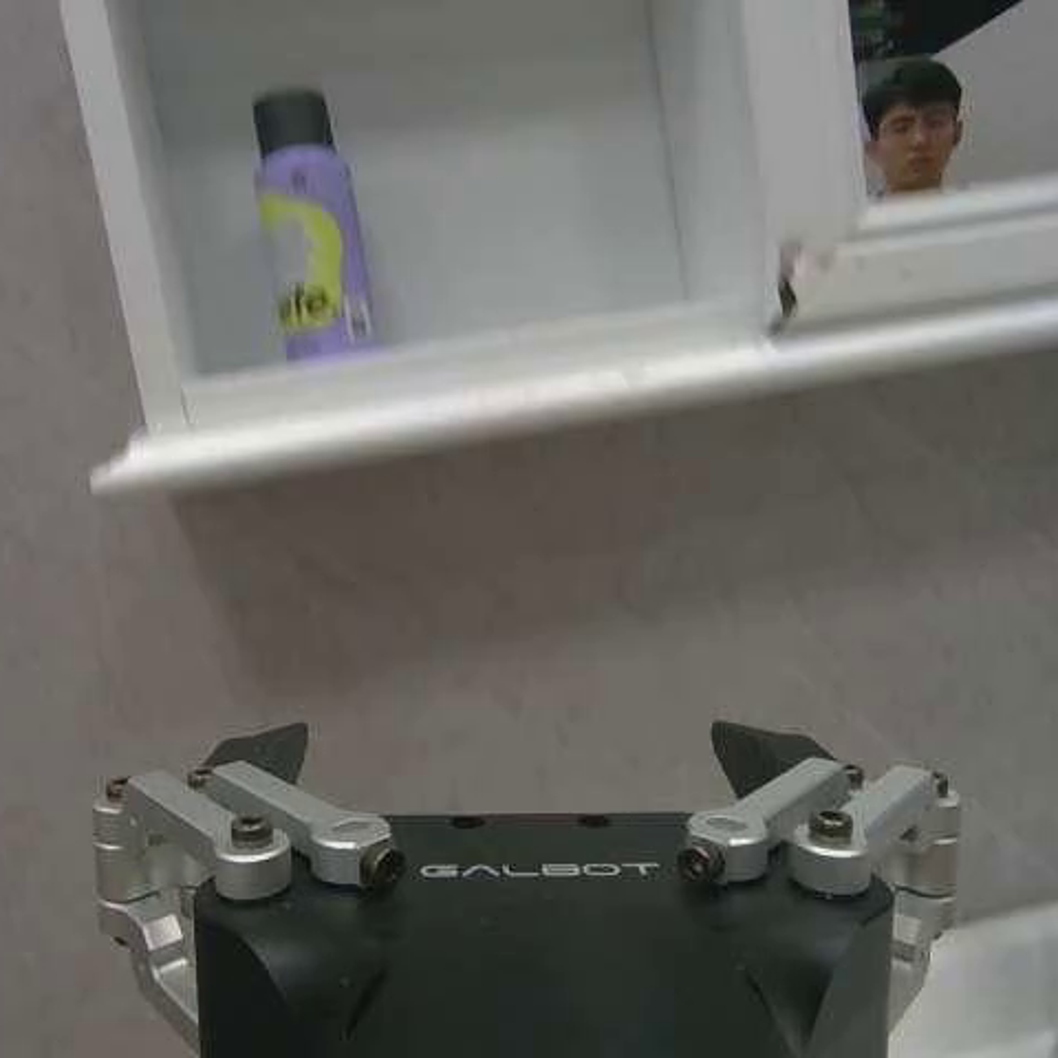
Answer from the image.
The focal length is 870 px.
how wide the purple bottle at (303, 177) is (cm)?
about 4.1 cm
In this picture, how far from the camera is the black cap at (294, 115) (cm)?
about 37.8 cm
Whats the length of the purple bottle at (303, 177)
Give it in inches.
about 4.6 in
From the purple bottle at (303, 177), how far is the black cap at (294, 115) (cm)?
about 2.9 cm
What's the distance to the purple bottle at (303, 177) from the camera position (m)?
about 0.376 m
